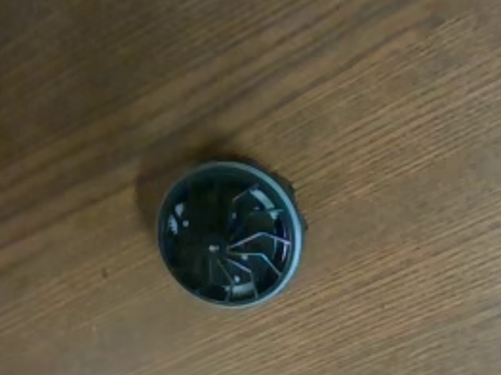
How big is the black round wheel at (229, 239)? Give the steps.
Real size ≈ 5.1 cm
Endpoints: (229, 162), (229, 305)
Apparent size = 305 − 162 = 143 px
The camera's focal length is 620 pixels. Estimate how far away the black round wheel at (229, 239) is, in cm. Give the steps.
Depth = focal length × real size ÷ apparent size = 620 × 5.1 ÷ 143 = 22.1 cm
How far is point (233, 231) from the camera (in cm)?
21.6
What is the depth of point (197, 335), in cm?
25.6
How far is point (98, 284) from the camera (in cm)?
25.5
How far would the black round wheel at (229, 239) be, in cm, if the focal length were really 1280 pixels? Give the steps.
Depth = focal length × real size ÷ apparent size = 1280 × 5.1 ÷ 143 = 45.7 cm
